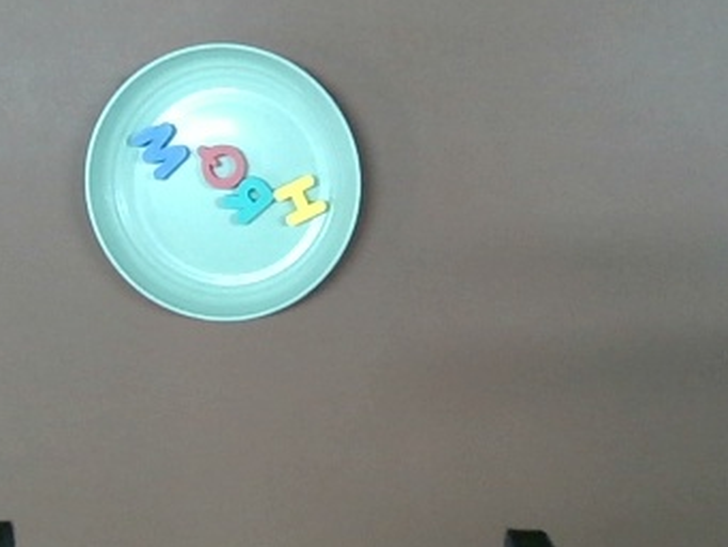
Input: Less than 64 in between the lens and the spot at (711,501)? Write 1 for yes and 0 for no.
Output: 1
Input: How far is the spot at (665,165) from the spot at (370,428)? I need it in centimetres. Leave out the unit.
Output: 29.7
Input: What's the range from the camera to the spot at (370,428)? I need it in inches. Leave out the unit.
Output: 25.5
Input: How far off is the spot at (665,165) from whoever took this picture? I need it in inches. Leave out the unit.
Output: 24.6
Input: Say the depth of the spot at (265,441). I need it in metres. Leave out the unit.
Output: 0.647
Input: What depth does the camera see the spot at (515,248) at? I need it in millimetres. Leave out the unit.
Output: 630
